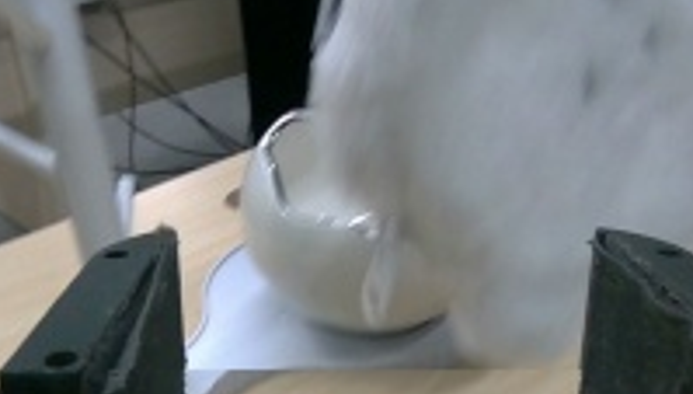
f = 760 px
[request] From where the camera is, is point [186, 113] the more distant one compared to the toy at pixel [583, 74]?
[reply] yes
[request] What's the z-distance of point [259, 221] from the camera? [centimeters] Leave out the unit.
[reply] 35.8
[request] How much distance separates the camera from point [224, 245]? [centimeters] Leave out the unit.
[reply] 50.9
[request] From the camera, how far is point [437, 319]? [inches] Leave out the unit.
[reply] 15.5
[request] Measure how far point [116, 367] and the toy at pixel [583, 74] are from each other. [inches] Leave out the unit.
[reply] 5.5
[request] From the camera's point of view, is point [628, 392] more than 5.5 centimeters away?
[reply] yes
